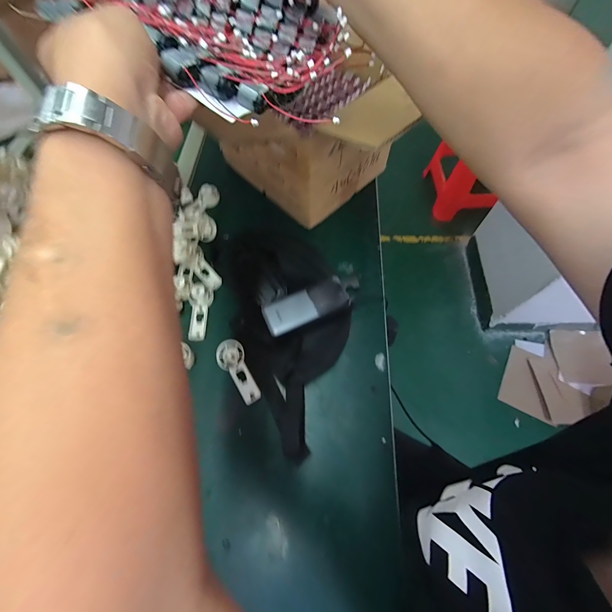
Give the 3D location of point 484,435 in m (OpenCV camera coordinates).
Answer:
(0.670, 0.485, 1.051)

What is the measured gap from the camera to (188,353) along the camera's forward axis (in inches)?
16.80

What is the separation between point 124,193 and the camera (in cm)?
13.6

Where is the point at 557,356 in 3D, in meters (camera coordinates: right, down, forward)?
(1.031, 0.207, 1.149)

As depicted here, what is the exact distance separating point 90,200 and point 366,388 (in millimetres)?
388

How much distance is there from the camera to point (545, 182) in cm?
21.4

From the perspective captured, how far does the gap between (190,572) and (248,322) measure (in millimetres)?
354

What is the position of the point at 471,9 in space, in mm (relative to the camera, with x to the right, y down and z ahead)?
(113, -201, 191)

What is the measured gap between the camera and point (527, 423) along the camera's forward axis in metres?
1.052

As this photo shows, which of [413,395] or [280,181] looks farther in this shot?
[413,395]

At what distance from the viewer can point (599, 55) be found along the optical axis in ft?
0.608

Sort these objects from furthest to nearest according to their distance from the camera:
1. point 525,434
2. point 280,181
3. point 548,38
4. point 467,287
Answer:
point 467,287, point 525,434, point 280,181, point 548,38

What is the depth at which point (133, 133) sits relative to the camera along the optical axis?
138 millimetres

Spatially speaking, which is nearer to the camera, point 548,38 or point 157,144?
point 157,144

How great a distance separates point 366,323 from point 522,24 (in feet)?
1.167

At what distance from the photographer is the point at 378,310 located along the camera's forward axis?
0.475m

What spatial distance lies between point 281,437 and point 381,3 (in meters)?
0.465

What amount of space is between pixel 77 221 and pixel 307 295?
1.067 ft

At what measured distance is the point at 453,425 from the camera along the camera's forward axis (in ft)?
3.552

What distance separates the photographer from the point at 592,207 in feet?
0.643

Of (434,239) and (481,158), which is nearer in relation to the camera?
(481,158)

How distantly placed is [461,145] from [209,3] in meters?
0.299

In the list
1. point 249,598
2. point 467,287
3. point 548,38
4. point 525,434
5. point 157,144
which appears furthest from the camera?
point 467,287
